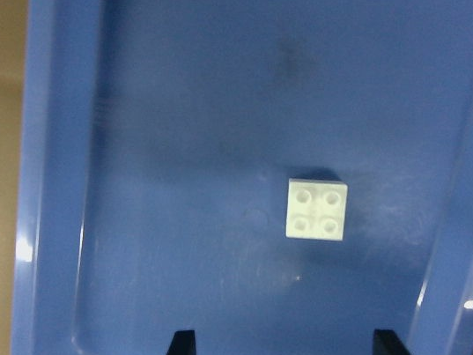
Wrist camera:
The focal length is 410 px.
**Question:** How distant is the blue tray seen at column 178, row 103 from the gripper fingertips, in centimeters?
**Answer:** approx. 15.9cm

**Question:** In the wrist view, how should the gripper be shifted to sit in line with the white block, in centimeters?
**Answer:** 2.3cm to the right and 4.8cm up

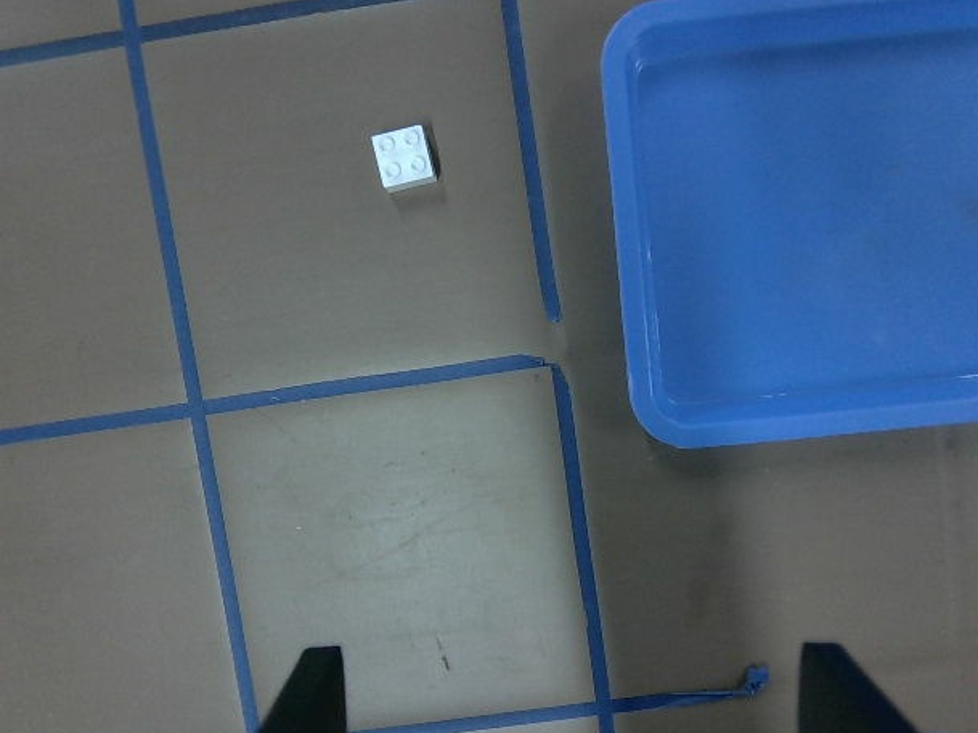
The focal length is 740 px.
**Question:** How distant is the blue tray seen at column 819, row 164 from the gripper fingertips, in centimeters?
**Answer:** approx. 40.7cm

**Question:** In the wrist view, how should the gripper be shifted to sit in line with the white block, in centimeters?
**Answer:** 8.4cm to the left and 16.3cm up

